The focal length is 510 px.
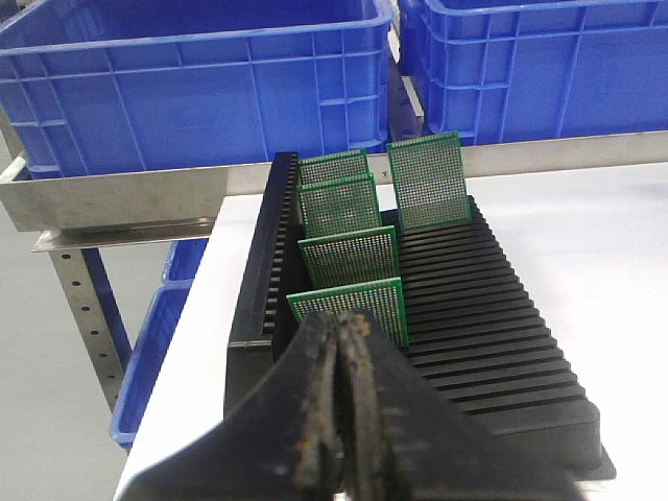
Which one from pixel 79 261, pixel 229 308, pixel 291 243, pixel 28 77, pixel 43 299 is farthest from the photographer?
pixel 43 299

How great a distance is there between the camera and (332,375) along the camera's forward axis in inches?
3.97

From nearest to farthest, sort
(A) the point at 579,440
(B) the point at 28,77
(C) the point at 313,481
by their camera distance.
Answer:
(C) the point at 313,481, (A) the point at 579,440, (B) the point at 28,77

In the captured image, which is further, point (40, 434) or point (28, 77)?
point (40, 434)

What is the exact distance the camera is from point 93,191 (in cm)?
57.9

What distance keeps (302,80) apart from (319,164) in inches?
5.26

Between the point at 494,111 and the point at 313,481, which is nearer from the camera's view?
the point at 313,481

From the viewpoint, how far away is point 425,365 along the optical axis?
0.300 metres

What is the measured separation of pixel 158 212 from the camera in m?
0.600

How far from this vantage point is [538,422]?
254 millimetres

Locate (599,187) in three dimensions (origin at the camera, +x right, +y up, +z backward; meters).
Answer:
(0.278, 0.042, -0.542)

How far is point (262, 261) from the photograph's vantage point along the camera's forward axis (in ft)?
0.959

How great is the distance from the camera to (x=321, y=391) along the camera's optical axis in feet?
0.287

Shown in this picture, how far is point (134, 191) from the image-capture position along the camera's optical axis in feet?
1.908

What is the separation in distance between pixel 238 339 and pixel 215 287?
0.669 feet

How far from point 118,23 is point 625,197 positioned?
720 millimetres

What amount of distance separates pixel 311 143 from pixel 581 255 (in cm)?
29.7

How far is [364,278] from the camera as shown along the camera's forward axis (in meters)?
0.345

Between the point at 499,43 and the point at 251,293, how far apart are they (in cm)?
38.9

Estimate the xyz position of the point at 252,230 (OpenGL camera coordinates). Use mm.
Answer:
(-83, -3, -513)

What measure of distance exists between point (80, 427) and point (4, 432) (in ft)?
0.615

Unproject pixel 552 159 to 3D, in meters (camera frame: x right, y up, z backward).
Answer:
(0.246, 0.077, -0.583)

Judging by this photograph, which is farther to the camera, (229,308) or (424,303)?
(229,308)
